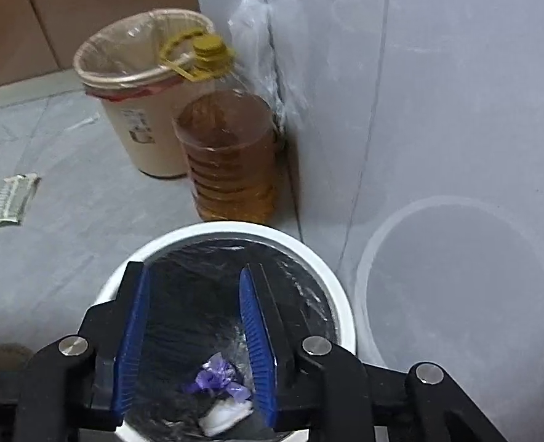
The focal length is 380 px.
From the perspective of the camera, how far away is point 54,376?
0.061m

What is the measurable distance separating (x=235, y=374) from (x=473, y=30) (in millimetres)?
467

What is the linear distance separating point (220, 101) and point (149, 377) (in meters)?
0.408

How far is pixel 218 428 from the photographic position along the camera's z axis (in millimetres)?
417

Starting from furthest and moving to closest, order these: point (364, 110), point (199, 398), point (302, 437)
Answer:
point (199, 398), point (302, 437), point (364, 110)

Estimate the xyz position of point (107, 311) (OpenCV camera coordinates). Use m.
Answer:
(-0.039, 0.023, 0.084)

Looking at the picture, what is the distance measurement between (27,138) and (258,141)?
74.8 centimetres

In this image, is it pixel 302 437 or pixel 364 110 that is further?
pixel 302 437

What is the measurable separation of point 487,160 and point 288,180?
2.088ft

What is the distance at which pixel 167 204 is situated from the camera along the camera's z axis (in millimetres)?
736

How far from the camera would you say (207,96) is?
0.569 metres

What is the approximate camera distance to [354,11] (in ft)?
0.700

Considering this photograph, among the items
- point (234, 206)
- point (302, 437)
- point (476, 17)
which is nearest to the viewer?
point (476, 17)

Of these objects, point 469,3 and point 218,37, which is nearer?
point 469,3

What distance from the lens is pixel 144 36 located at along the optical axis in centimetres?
69.0

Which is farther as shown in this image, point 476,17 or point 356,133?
point 356,133

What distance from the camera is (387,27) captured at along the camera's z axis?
173 mm

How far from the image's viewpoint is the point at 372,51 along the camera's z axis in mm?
204

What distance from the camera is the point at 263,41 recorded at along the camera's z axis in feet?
2.242

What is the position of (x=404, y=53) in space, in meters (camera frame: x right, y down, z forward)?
(0.067, -0.077, 0.162)

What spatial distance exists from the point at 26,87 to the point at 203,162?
812 millimetres

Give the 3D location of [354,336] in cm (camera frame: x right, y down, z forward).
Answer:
(7.4, 10.0, 31.5)

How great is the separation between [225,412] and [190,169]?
14.48 inches
